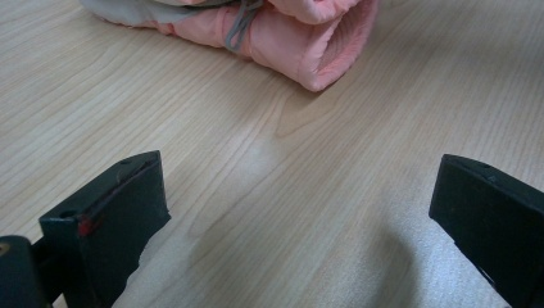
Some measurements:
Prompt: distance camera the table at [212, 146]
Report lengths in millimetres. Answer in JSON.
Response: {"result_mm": 133}

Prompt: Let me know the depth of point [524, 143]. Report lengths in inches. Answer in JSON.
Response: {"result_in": 4.9}

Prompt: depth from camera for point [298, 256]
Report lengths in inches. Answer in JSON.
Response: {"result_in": 4.1}

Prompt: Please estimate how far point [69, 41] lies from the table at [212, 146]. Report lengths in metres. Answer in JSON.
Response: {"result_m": 0.139}

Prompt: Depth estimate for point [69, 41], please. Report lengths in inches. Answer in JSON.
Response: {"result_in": 7.3}

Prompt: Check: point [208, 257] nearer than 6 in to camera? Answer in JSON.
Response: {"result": true}

